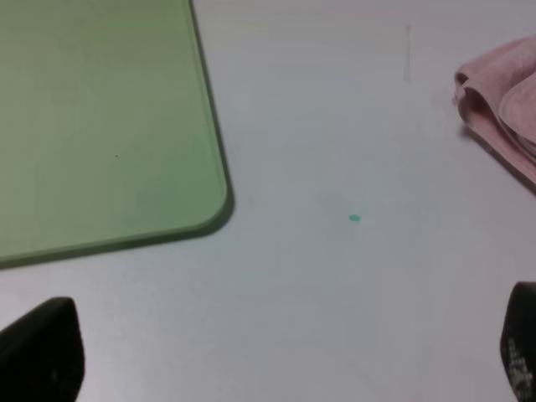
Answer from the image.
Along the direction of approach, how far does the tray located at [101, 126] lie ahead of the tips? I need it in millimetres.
~337 millimetres
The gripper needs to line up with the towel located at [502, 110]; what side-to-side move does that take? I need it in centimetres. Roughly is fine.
Right 19 centimetres
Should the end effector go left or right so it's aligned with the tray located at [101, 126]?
Left
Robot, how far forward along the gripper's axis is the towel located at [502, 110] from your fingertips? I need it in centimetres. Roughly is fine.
~31 centimetres
